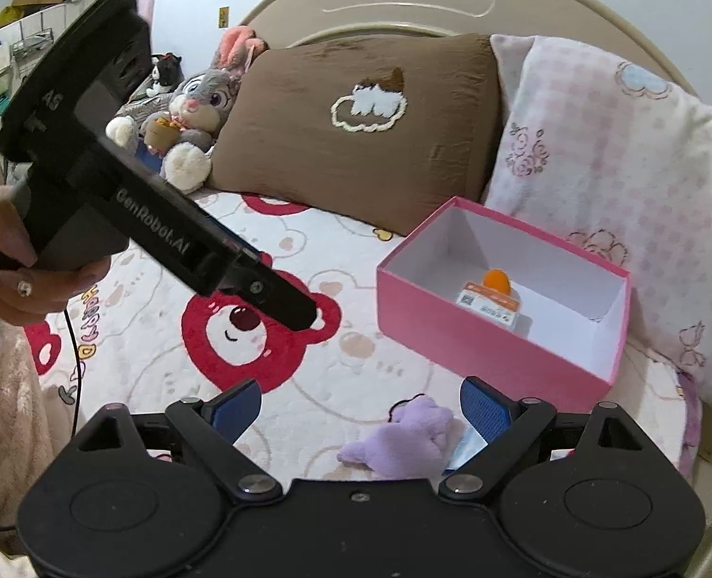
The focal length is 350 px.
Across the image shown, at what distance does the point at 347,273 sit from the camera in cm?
54.0

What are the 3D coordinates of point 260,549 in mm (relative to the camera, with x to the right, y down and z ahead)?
(-14, 38, 39)

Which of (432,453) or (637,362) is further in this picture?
(637,362)

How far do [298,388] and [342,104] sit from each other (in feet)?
1.551

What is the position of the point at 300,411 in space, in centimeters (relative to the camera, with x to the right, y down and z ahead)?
(-6.3, 13.8, 37.5)

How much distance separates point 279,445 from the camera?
0.342m

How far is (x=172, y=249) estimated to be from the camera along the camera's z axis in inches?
4.19

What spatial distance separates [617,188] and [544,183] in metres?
0.106

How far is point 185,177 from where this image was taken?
2.338 feet

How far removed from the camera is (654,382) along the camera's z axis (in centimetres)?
34.6

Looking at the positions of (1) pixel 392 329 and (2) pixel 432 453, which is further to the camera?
(1) pixel 392 329

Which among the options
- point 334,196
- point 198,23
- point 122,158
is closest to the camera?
point 122,158

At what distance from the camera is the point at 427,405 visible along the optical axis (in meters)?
0.350

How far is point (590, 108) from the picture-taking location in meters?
0.329

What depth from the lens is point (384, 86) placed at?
502 millimetres

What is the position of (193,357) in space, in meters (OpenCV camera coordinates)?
(-0.218, 0.090, 0.428)

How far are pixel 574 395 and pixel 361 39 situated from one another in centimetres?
68.0

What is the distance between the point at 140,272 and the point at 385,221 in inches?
18.13

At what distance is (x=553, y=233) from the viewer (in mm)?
439

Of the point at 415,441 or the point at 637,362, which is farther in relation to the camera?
the point at 637,362

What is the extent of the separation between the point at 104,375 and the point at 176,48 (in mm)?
1563

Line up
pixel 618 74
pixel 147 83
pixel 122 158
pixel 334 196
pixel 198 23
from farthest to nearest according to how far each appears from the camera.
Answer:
1. pixel 147 83
2. pixel 198 23
3. pixel 334 196
4. pixel 618 74
5. pixel 122 158

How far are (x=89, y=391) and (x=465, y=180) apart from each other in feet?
2.063
